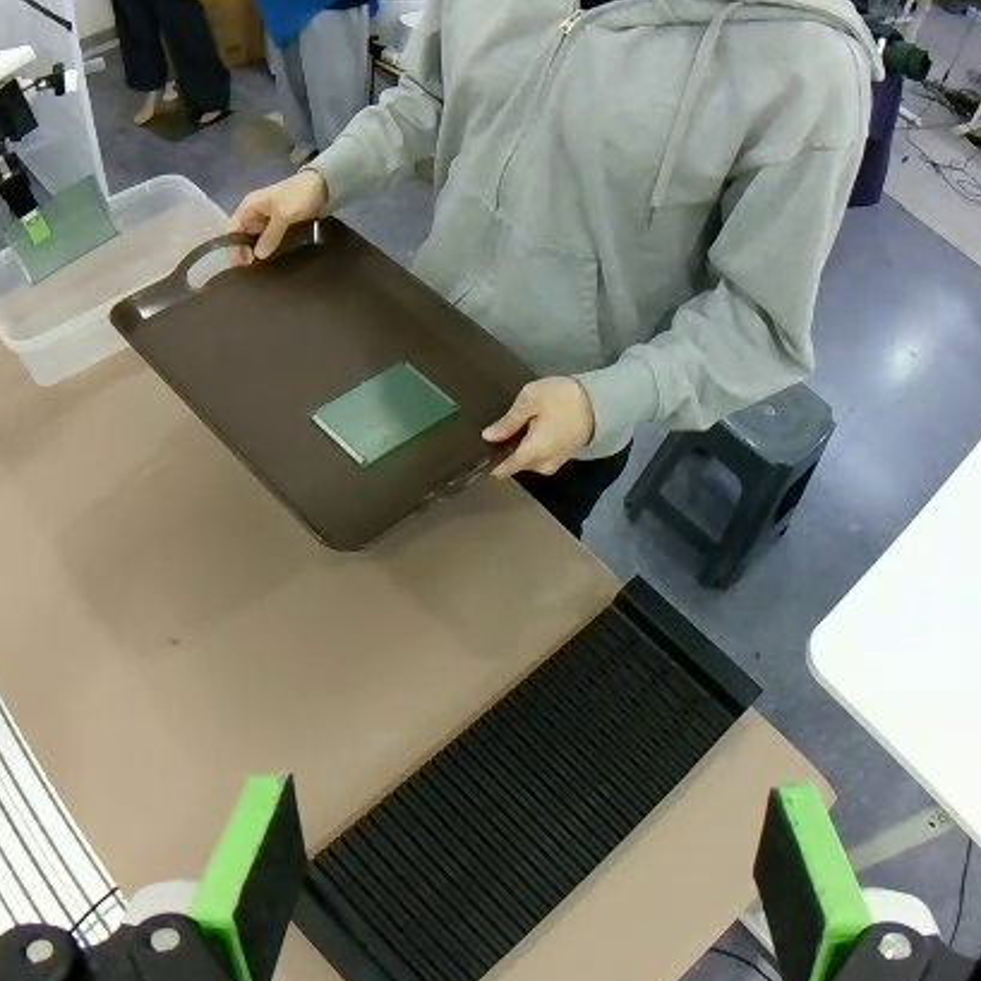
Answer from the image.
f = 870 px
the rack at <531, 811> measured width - 17.9 cm
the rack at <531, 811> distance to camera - 77.2 cm
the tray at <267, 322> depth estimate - 83.2 cm
